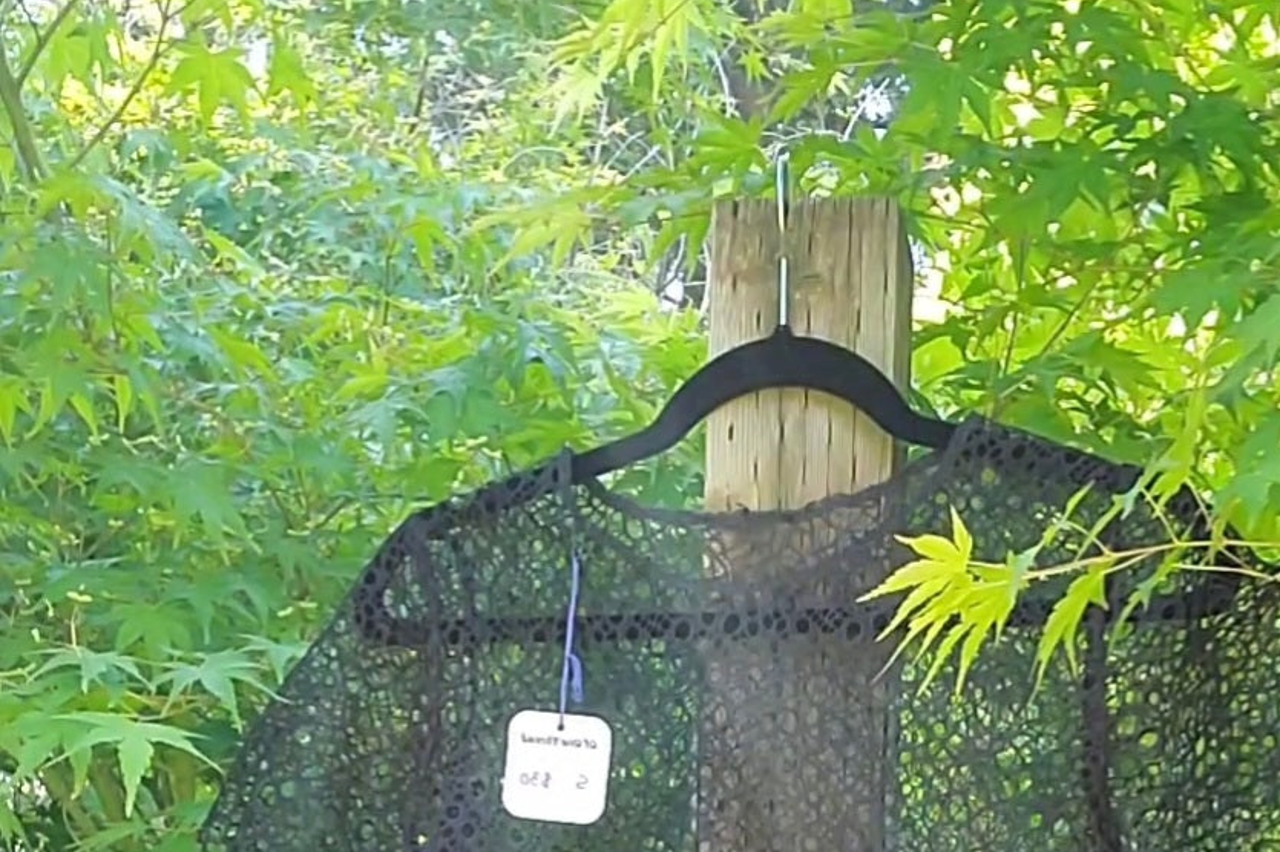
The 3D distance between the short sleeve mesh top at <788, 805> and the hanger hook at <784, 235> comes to 0.29 meters.
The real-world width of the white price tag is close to 0.05 meters.
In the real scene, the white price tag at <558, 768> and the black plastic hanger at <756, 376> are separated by 0.22 meters, point to point.
